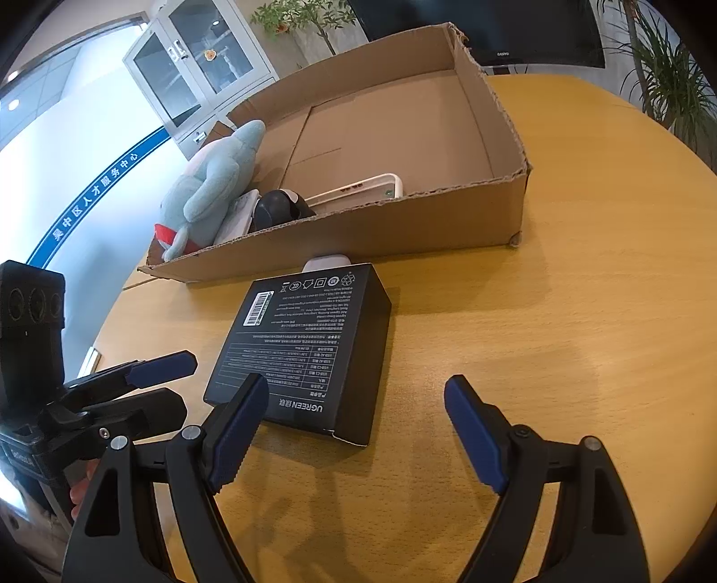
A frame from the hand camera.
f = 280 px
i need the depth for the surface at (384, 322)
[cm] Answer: The surface at (384, 322) lies at roughly 17.3 centimetres from the camera.
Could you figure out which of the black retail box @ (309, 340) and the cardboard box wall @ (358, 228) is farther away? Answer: Between the black retail box @ (309, 340) and the cardboard box wall @ (358, 228), the object deeper in the scene is the cardboard box wall.
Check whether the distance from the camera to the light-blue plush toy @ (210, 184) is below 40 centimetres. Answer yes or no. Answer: Yes.
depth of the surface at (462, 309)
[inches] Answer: The camera is separated from the surface at (462, 309) by 6.5 inches.
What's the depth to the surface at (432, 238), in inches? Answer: In this image, the depth of the surface at (432, 238) is roughly 7.0 inches.
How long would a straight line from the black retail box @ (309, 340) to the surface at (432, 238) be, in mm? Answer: The segment joining the black retail box @ (309, 340) and the surface at (432, 238) has a length of 105 millimetres.
